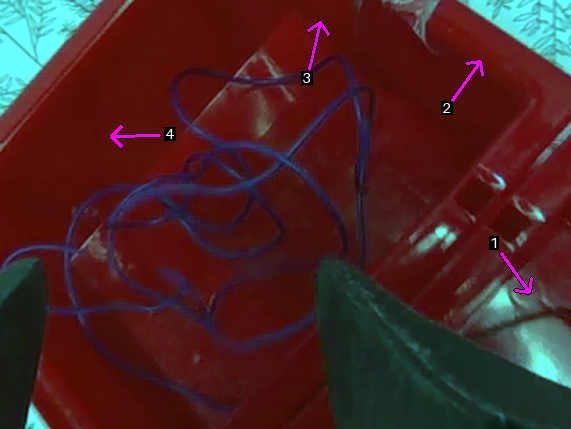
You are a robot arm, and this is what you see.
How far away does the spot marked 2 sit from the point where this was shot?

It's about 172mm away.

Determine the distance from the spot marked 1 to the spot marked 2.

Somewhere around 90mm.

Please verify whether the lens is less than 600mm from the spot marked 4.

yes

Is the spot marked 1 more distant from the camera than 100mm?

yes

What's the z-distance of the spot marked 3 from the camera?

Roughly 242mm from the viewpoint.

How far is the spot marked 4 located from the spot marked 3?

I get 81mm.

